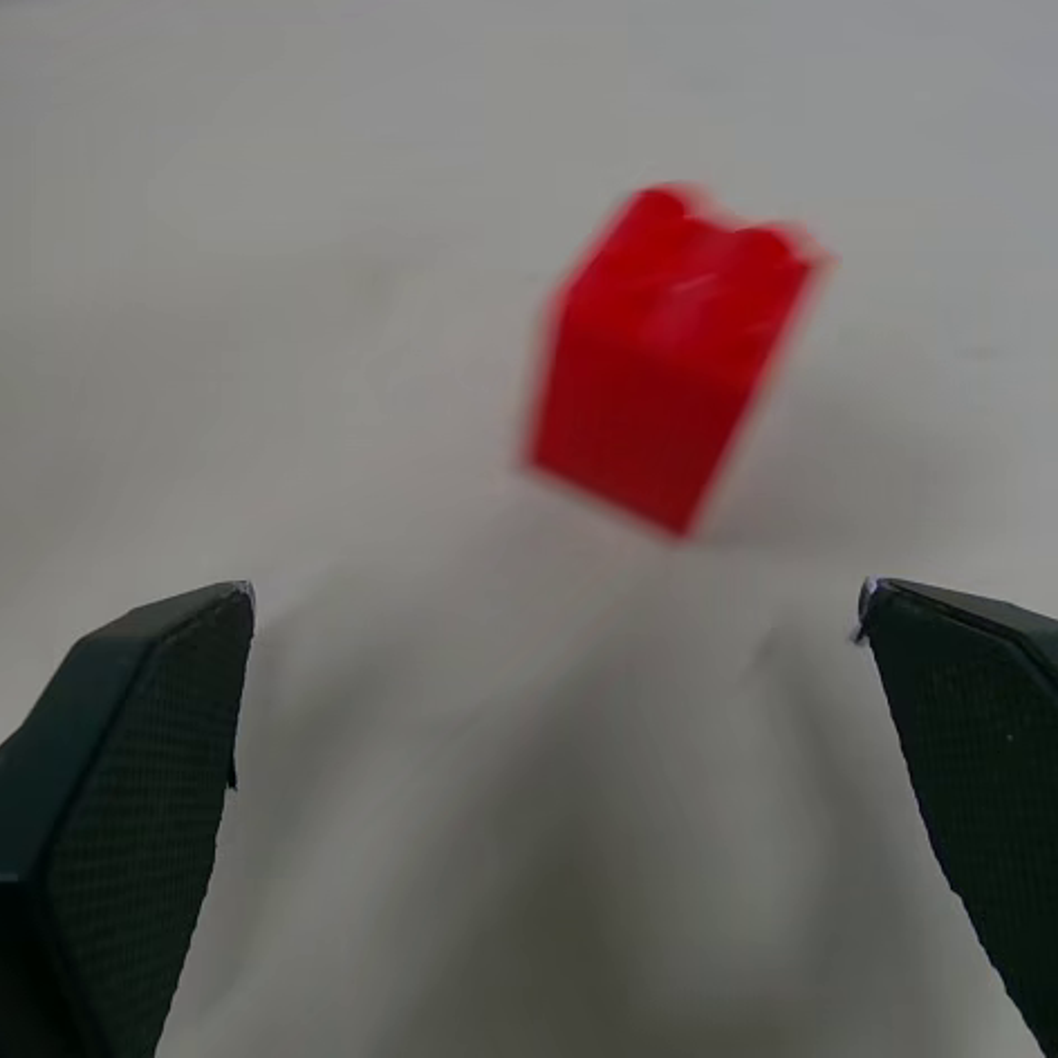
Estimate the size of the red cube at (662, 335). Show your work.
Actual size ~ 4.4 cm
Edges: (585, 490), (722, 218)
Size in pixels = sqrt((722 - 585)**2 + (490 - 218)**2) = 305 px
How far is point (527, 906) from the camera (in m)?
0.105
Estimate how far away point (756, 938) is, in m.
0.102
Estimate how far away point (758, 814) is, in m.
0.111
